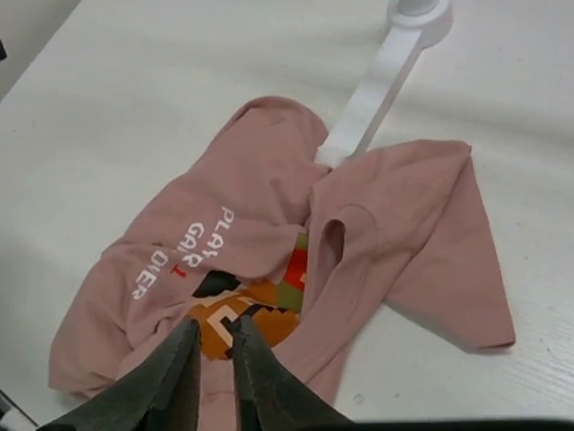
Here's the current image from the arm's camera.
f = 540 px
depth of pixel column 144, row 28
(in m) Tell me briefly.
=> Pixel column 144, row 28 lies at roughly 0.707 m from the camera.
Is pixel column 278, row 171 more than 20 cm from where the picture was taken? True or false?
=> True
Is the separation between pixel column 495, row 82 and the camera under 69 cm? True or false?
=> True
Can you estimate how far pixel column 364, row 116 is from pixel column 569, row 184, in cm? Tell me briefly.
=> The estimated distance from pixel column 364, row 116 to pixel column 569, row 184 is 16.8 cm.
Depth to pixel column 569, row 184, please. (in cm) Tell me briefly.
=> Looking through the camera, pixel column 569, row 184 is about 41.9 cm away.
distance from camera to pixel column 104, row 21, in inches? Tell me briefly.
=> Relative to the camera, pixel column 104, row 21 sits at a depth of 29.4 in.
